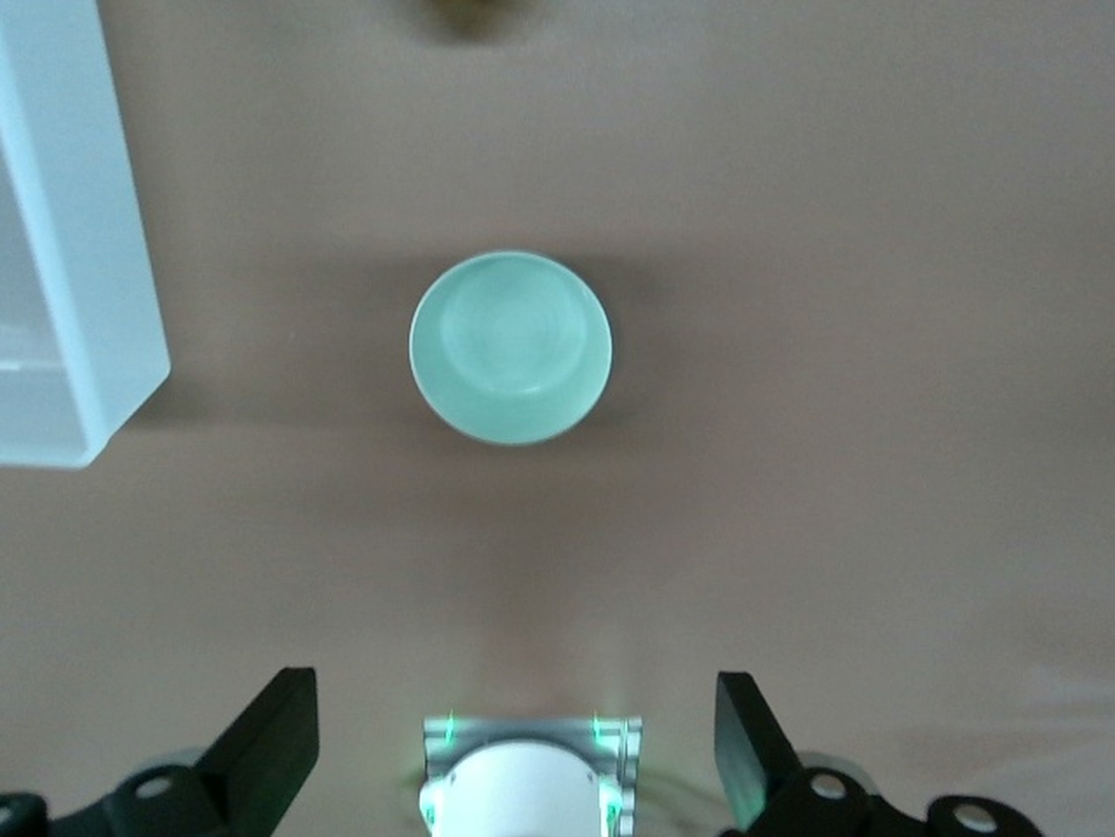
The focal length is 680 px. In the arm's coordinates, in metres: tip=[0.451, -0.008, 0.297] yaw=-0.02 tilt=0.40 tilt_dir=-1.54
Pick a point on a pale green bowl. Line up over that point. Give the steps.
Pale green bowl: at (509, 332)
Going straight down, the gripper lands at: (533, 305)
Gap right in the picture: about -0.016 m
Gap up in the picture: about -0.017 m
Picture right, in the arm's axes = (cos(yaw), sin(yaw)) = (cos(-0.02), sin(-0.02)) = (1.000, -0.020)
Picture up, in the arm's axes = (-sin(yaw), cos(yaw)) = (0.020, 1.000)
Move = gap right * picture right + gap up * picture up = -0.016 * (1.000, -0.020) + (-0.017) * (0.020, 1.000) = (-0.016, -0.017) m
Goal = tip + move = (0.451, -0.008) + (-0.016, -0.017) = (0.435, -0.025) m
Length of the move = sqrt((-0.016)^2 + (-0.017)^2) = 0.023 m
Already lined up (within 0.02 m)? 0.023 >= 0.02, so no
